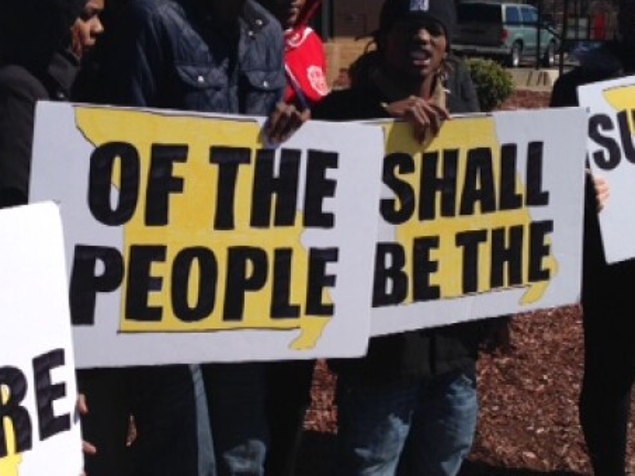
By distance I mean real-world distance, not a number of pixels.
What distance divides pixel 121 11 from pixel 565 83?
1.75 m

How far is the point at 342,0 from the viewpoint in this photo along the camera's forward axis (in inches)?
600

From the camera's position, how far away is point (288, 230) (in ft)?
9.31

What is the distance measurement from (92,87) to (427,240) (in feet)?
3.46

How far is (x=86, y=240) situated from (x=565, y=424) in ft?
9.18

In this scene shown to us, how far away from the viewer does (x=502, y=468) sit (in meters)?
4.35

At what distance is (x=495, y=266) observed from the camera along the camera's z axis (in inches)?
129

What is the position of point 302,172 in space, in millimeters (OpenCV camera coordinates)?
(-38, -172, 2819)

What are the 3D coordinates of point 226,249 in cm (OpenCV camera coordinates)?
(-23, 3, 276)

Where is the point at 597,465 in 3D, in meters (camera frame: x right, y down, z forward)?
(0.98, 0.79, 3.87)

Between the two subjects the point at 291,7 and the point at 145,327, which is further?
the point at 291,7

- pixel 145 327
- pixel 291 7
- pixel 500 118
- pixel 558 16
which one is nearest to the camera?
pixel 145 327

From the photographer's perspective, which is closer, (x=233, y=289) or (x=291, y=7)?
(x=233, y=289)

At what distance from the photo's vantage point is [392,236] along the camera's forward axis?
10.1 feet

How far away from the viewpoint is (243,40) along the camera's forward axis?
2816mm

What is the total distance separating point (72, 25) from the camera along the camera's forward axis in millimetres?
2698

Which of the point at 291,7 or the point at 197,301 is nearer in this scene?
the point at 197,301

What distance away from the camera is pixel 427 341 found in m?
3.08

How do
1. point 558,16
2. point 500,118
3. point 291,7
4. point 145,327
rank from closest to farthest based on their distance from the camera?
point 145,327 < point 500,118 < point 291,7 < point 558,16

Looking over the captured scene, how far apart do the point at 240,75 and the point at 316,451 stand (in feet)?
6.69

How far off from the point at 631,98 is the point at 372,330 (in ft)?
4.45

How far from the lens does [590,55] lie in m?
3.78

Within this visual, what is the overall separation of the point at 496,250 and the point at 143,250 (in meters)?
1.14
